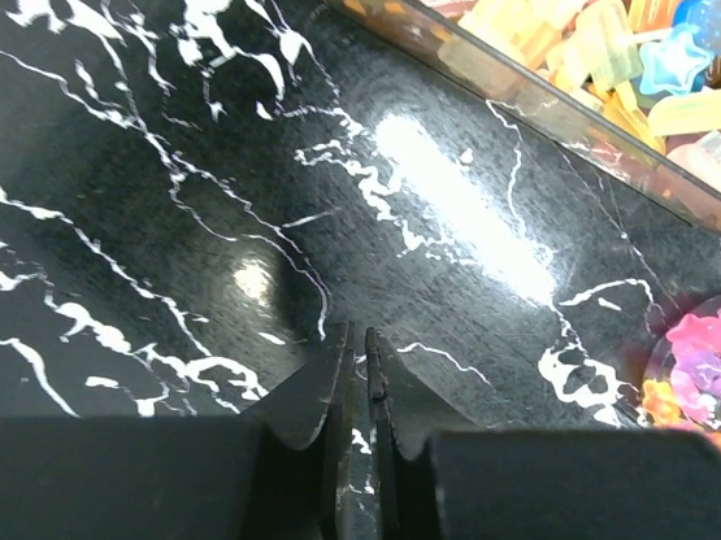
From the camera's viewpoint, the farther of the spot at pixel column 665, row 48 and the spot at pixel column 264, row 395 is the spot at pixel column 665, row 48.
In this image, the depth of the spot at pixel column 474, row 357 is roughly 21.2 cm.
The camera sees the spot at pixel column 348, row 190 at a depth of 18.9 cm.
A string stretched from the spot at pixel column 348, row 190 to the spot at pixel column 608, row 214 would measure 10.5 cm.
